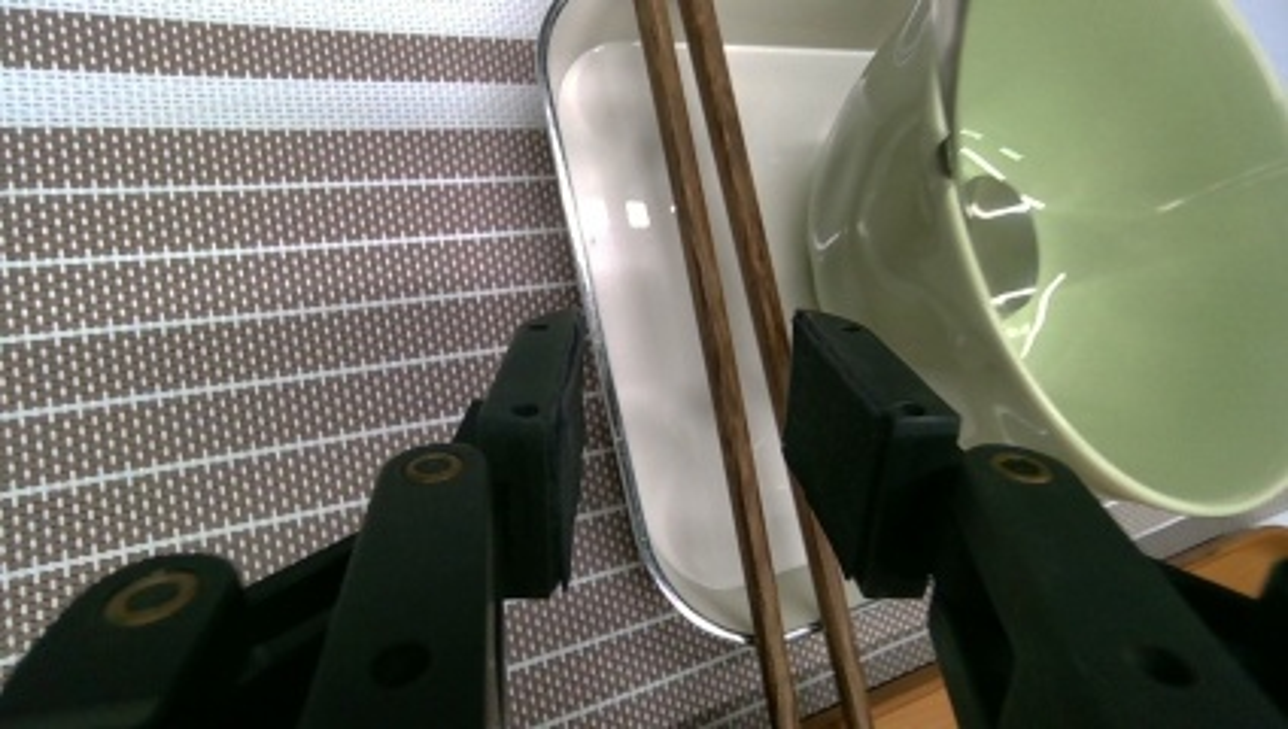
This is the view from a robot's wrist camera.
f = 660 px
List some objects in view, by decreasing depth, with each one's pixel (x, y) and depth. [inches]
1. light green cup: [1085, 253]; 7.1 in
2. white enamel tray: [794, 65]; 7.1 in
3. brown wooden chopstick: [715, 68]; 5.6 in
4. brown wooden chopstick: [660, 101]; 5.5 in
5. brown striped placemat: [256, 256]; 4.9 in

